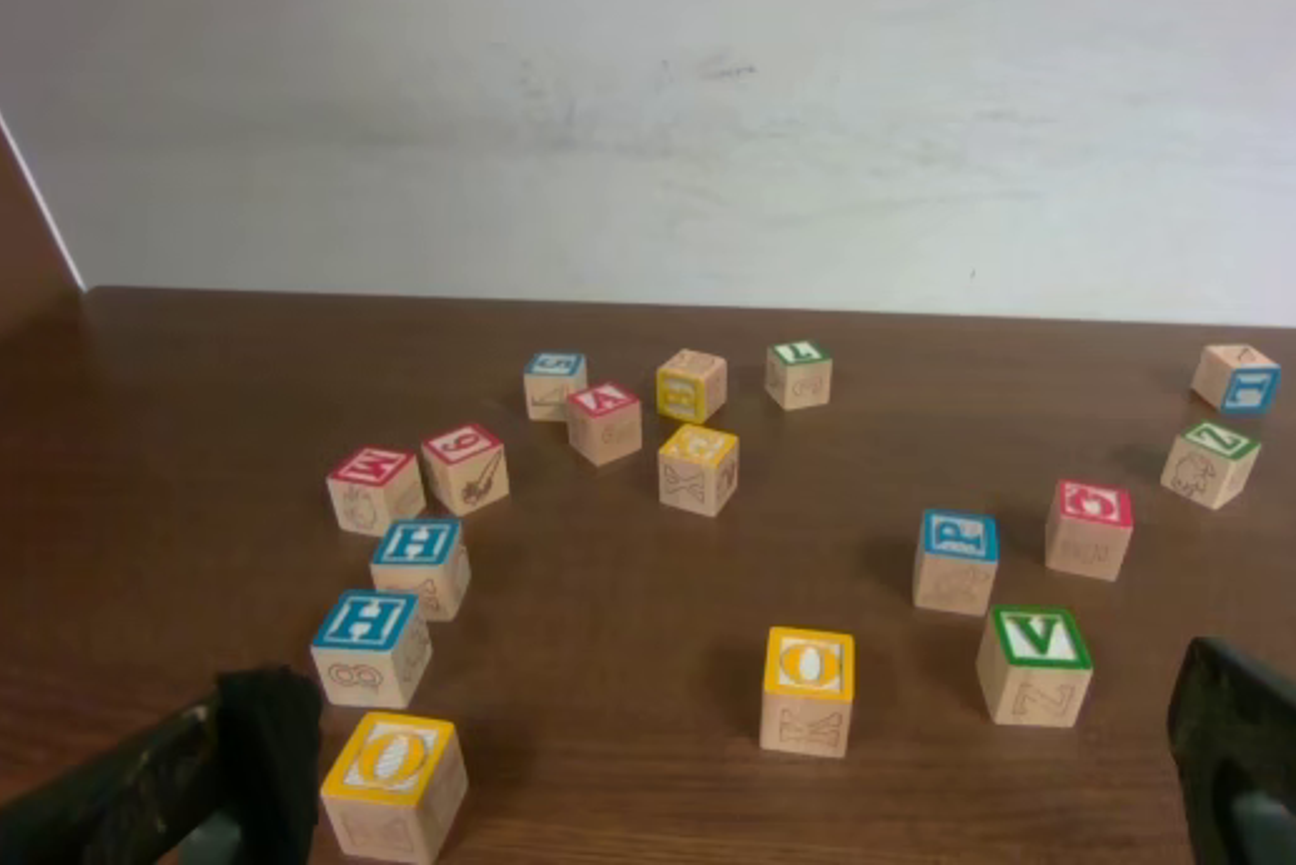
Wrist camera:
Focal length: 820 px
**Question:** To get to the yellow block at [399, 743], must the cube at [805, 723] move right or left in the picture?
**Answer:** Left.

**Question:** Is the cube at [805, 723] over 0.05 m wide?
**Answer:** Nope.

